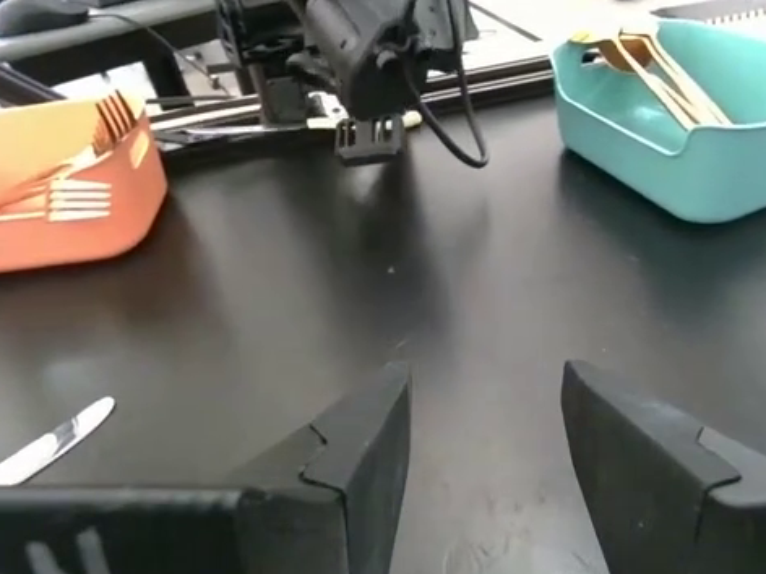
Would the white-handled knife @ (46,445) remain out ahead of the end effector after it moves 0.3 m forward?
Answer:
no
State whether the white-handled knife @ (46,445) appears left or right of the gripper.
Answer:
left
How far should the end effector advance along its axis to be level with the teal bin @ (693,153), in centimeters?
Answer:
24.0 cm
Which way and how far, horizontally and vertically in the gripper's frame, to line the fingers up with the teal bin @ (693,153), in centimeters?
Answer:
right: 14.7 cm, then up: 2.2 cm
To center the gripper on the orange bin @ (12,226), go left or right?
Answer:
left
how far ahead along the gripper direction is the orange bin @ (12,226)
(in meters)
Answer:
0.251 m
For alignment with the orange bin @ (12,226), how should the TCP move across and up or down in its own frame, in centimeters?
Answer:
left: 30.3 cm, then down: 2.7 cm
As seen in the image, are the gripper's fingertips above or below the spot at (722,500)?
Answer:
above
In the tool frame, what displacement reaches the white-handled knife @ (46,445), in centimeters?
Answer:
left: 22.0 cm, then down: 11.7 cm, then forward: 13.3 cm
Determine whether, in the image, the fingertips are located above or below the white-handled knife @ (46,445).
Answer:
above
